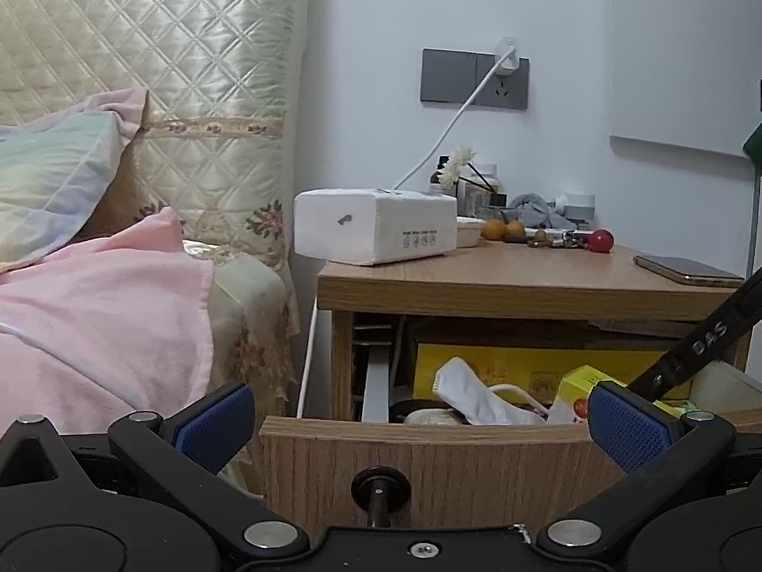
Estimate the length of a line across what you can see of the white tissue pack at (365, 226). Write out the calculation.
Physical size ≈ 15.2 cm
Edges: (293, 226), (456, 226)
Size in pixels = 456 - 293 = 163 px
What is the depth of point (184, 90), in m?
0.612
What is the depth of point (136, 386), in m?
0.251
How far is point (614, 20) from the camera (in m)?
0.750
